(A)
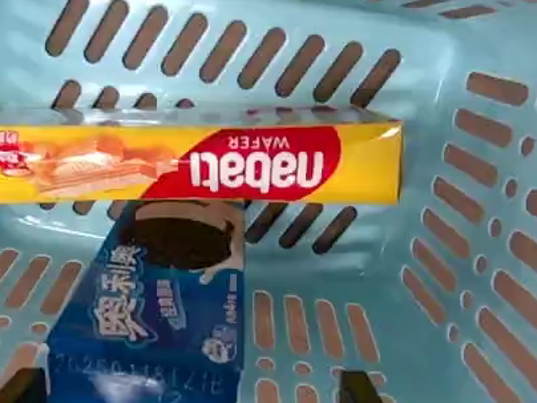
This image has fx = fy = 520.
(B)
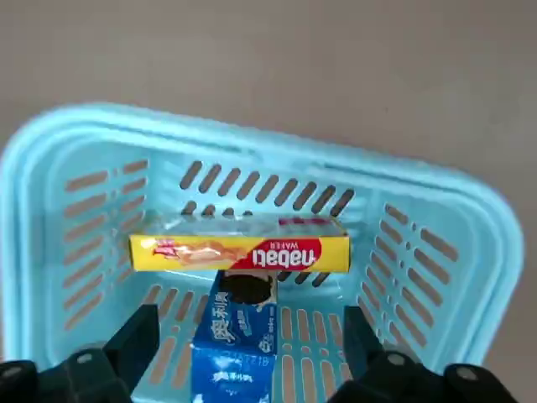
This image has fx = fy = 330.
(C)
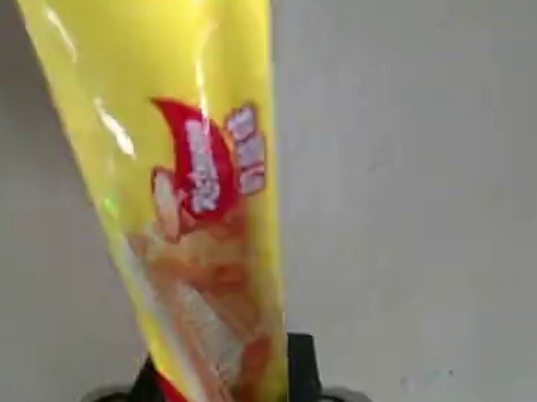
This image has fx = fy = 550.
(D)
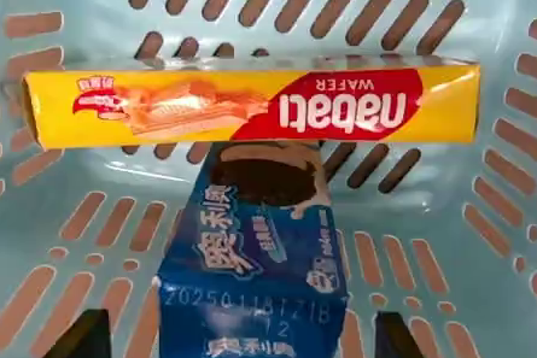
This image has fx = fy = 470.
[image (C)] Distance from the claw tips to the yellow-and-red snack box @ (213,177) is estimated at 9.1cm.
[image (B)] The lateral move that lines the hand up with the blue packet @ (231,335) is 2.1cm left.
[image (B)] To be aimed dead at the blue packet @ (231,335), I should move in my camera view down.
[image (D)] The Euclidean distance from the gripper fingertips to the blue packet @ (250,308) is 1.6cm.
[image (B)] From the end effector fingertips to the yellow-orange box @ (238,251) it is 13.4cm.
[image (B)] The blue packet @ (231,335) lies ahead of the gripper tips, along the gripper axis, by 7.6cm.
